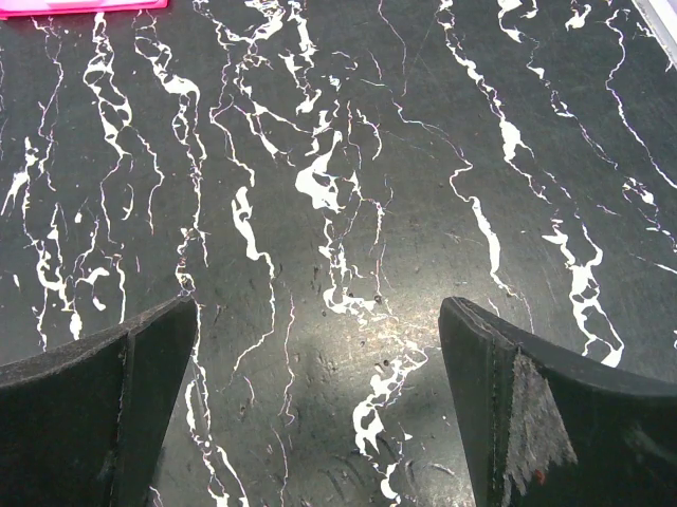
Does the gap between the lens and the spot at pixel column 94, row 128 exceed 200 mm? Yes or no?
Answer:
yes
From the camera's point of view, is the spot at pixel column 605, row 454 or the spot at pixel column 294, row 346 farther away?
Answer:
the spot at pixel column 294, row 346
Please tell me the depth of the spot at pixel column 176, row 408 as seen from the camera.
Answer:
246 mm
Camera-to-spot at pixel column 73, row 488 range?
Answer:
78 mm
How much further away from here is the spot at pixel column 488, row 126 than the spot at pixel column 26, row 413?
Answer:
200 mm
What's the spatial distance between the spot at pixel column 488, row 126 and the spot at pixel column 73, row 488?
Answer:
269 mm
